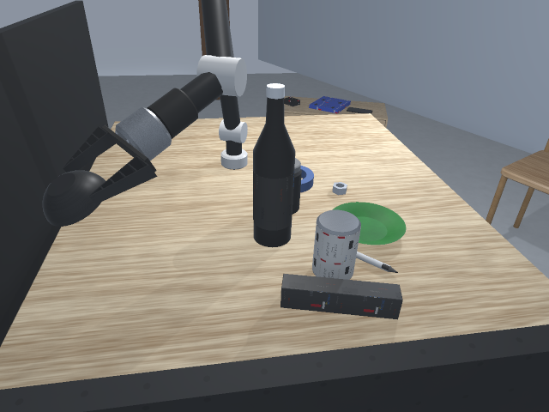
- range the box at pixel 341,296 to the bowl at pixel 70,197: 40.4 centimetres
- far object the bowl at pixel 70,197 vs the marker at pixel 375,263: The marker
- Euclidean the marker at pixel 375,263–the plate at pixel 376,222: 14.4 centimetres
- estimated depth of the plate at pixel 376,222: 85.7 centimetres
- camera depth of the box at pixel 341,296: 62.0 centimetres
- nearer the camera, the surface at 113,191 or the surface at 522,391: The surface at 522,391
